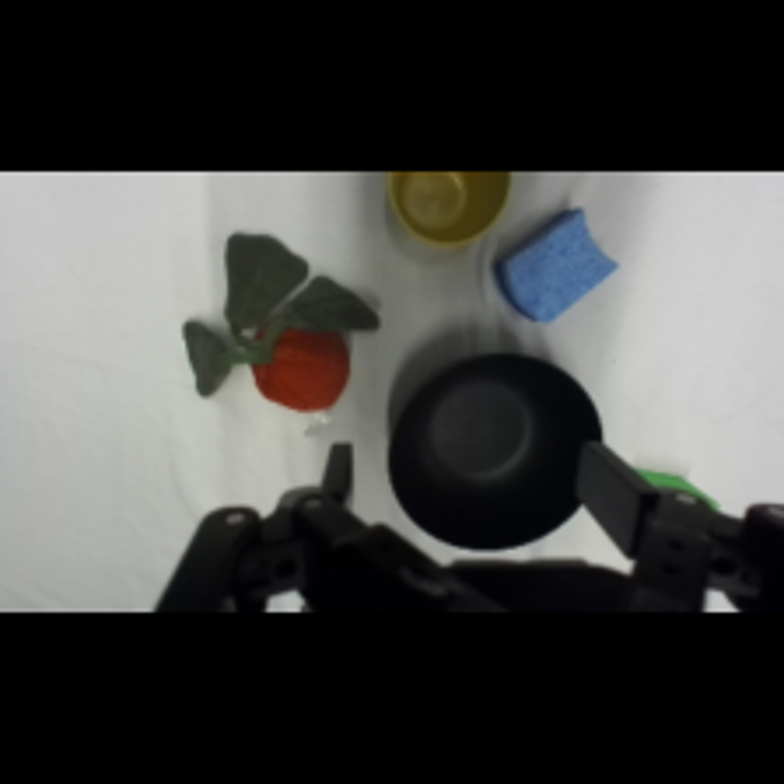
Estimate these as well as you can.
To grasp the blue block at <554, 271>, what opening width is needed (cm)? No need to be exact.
~7 centimeters

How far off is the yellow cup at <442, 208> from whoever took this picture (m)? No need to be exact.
~0.35 meters

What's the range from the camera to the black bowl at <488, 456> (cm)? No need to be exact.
~41 centimeters

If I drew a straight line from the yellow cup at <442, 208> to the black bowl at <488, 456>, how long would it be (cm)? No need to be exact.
~23 centimeters

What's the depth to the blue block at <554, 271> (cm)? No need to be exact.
~33 centimeters

